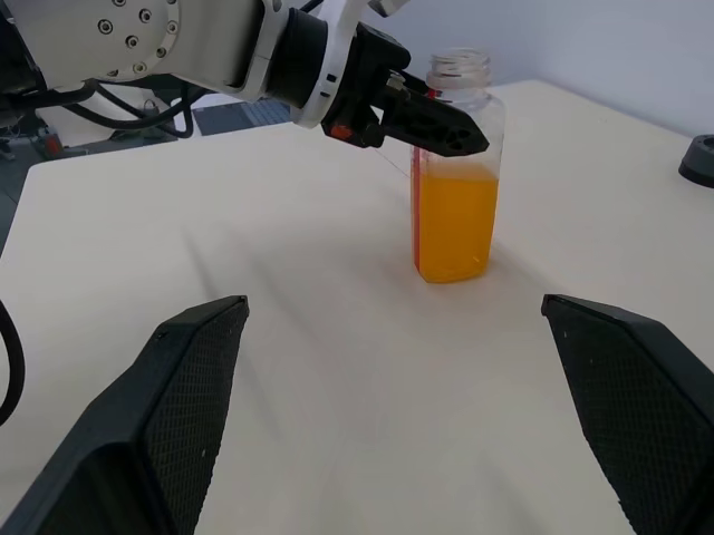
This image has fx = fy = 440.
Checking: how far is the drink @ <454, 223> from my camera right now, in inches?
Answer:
12 inches
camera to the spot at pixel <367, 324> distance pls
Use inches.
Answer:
12 inches
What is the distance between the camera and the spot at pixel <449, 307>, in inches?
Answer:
13 inches
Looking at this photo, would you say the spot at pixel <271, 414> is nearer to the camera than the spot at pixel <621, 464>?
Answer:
no
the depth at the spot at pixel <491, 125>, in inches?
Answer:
11 inches
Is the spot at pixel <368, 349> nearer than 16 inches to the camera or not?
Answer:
yes
